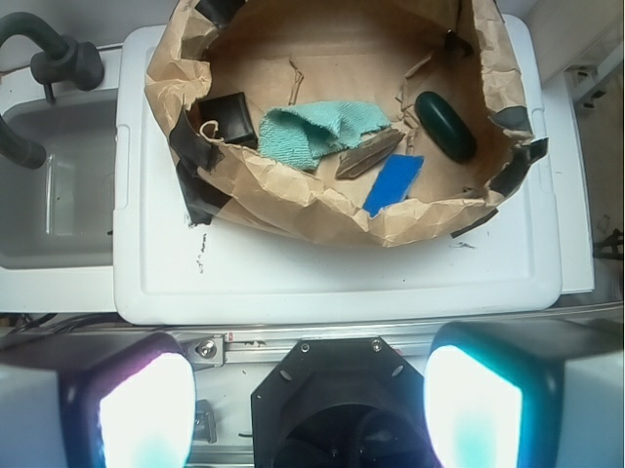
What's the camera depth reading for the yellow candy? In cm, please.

I can't tell, because I don't see any yellow candy.

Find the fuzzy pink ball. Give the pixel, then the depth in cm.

I can't tell, because I don't see any fuzzy pink ball.

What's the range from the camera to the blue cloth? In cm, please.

26.5 cm

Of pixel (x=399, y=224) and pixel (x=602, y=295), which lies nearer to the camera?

Pixel (x=399, y=224)

